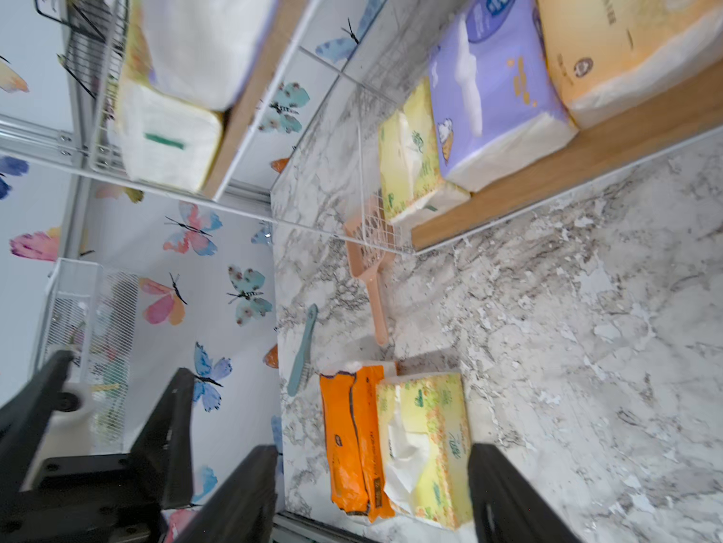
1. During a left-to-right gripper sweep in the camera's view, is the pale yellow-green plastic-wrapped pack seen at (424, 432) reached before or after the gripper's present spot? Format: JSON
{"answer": "after"}
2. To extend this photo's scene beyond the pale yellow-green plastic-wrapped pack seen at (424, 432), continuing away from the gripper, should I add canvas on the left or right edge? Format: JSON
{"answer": "right"}
